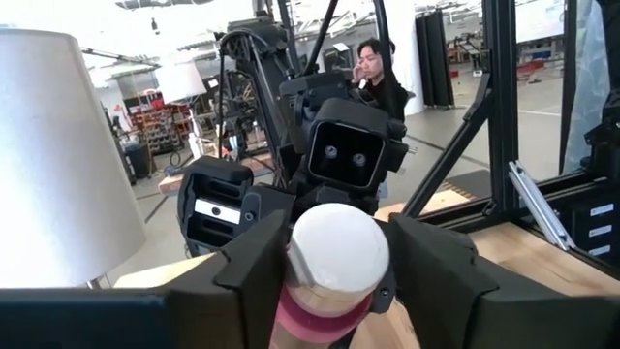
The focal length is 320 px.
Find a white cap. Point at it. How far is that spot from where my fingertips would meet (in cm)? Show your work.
Where the fingertips would meet: at (341, 231), depth: about 11.0 cm
White cap: at (339, 251), depth: about 8.5 cm
Forward = object depth - fingertip depth = 8.5 - 11.0 = -2.5 cm
Right of the fingertips: about -0.3 cm
Down from the fingertips: about 0.1 cm
Straight-line distance = sqrt(forward^2 + right^2 + down^2) = sqrt((-2.5)^2 + (-0.3)^2 + 0.1^2) = 2.5 cm
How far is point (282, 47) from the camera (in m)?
0.376
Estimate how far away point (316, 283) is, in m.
0.080
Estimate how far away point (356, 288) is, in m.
0.081
